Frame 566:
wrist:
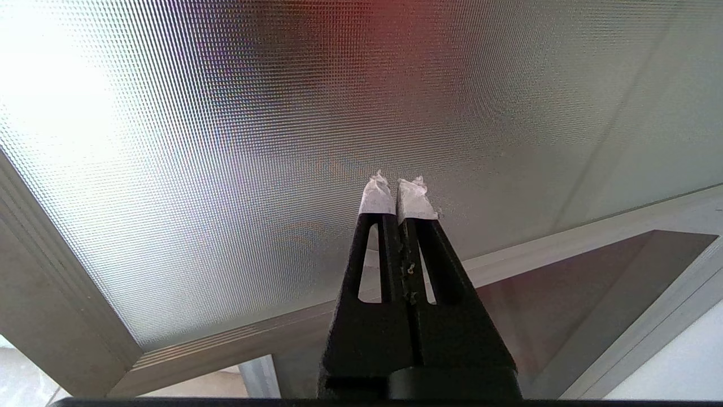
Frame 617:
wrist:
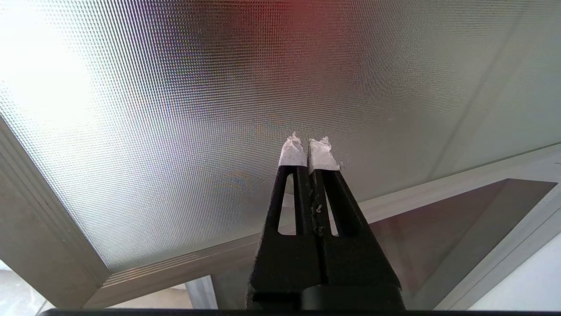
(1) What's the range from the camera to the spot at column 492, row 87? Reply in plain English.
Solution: The distance between the lens and the spot at column 492, row 87 is 43.2 cm.
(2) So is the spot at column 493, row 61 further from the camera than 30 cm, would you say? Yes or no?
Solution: Yes.
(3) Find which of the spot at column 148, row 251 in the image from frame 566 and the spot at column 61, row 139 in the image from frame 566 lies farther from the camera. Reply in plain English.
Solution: Of the two, the spot at column 148, row 251 in the image from frame 566 and the spot at column 61, row 139 in the image from frame 566, the farther is the spot at column 148, row 251 in the image from frame 566.
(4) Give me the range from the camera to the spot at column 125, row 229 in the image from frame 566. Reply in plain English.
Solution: The z-distance from the camera to the spot at column 125, row 229 in the image from frame 566 is 35.4 cm.
